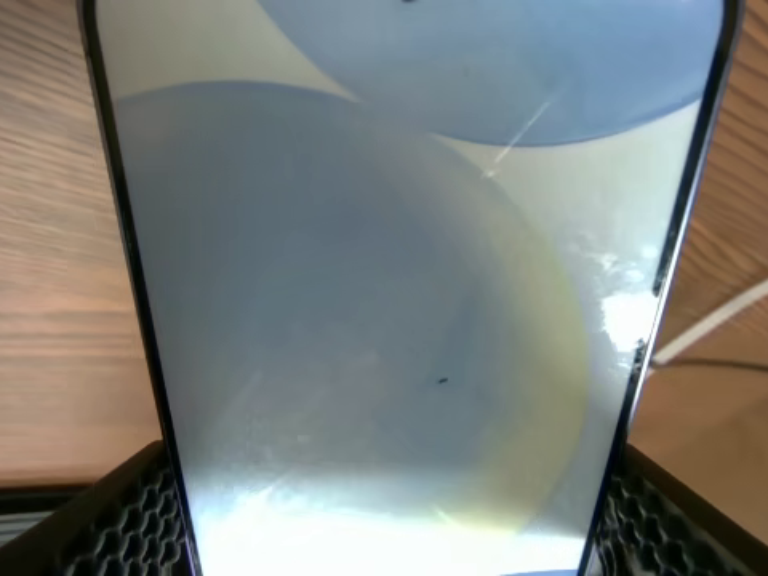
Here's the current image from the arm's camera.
**fingers to the phone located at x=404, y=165 how far
Use meters. Format: JSON**
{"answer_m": 0.058}

